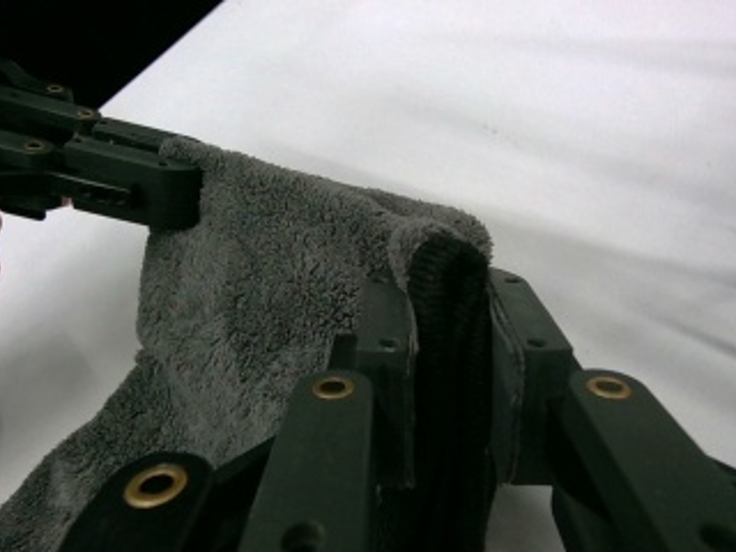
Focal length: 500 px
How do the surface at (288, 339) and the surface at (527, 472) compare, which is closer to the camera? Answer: the surface at (527, 472)
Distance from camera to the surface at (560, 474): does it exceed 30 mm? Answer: yes
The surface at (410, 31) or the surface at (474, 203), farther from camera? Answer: the surface at (410, 31)
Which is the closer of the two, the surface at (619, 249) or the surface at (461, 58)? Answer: the surface at (619, 249)
